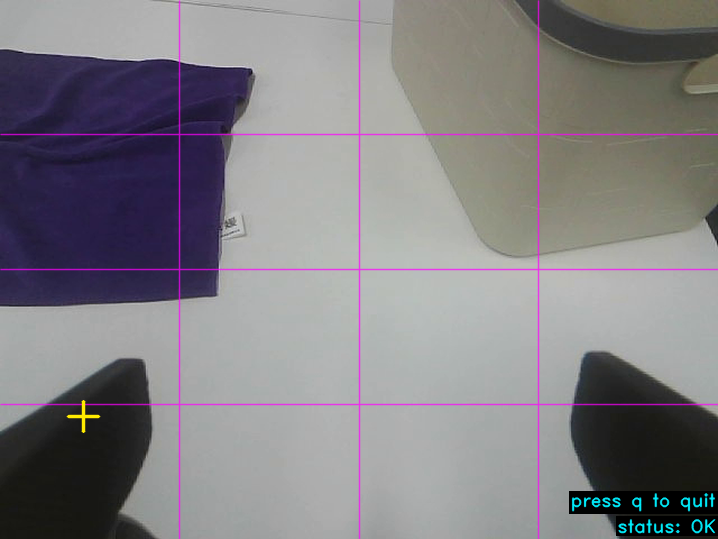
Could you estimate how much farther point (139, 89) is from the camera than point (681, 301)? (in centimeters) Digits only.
10.7
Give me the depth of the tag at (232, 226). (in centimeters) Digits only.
45.3
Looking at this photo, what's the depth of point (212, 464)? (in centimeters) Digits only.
33.8
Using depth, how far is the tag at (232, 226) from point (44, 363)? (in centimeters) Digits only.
16.2
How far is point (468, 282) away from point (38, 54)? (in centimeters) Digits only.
48.2
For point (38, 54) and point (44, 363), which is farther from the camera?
point (38, 54)
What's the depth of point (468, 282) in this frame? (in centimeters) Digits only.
42.8
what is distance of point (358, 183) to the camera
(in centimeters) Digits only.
49.0
